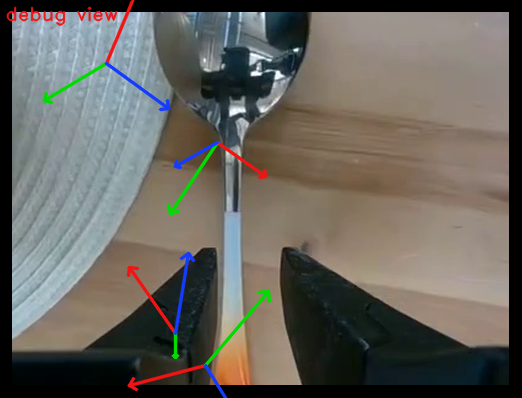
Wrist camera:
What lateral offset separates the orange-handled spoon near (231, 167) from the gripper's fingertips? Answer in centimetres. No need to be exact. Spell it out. One centimetre to the left.
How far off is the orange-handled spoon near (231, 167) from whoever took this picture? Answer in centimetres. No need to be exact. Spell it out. Twelve centimetres.
